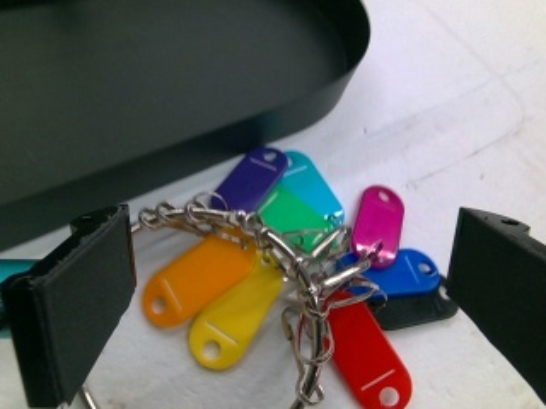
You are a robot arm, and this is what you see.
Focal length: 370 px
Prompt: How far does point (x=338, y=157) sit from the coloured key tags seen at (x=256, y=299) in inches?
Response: It's about 3.6 inches.

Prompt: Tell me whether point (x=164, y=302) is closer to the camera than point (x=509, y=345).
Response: No

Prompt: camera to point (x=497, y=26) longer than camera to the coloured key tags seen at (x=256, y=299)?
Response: Yes

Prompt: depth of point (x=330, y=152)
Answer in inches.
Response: Looks like 7.8 inches.

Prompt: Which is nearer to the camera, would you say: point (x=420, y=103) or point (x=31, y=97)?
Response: Point (x=31, y=97) sits closer.

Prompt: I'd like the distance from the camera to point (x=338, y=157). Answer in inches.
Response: About 7.7 inches.

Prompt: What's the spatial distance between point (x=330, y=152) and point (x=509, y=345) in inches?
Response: 5.2 inches

